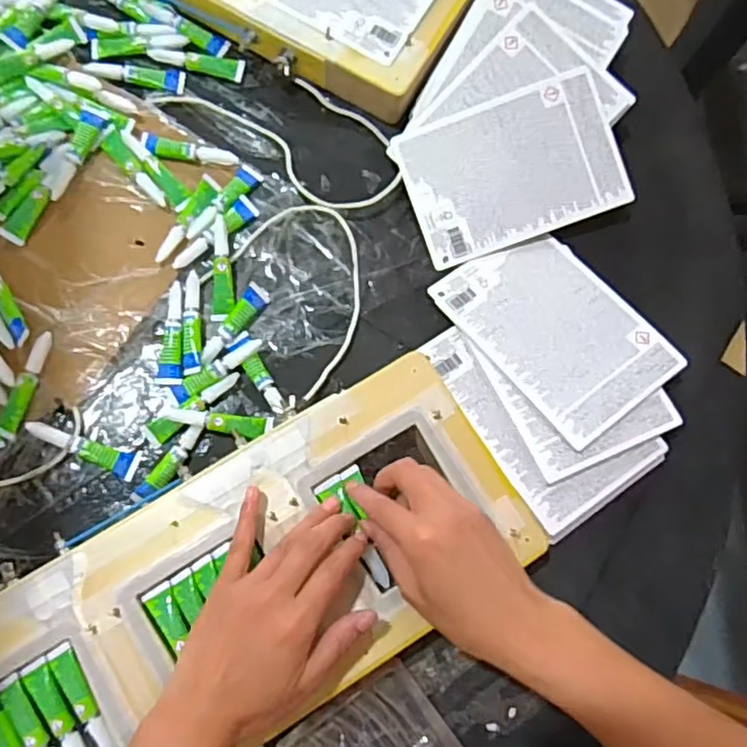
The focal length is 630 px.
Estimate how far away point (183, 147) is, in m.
0.51
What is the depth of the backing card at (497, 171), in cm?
51.2
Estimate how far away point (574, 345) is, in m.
0.49
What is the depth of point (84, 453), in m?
0.46
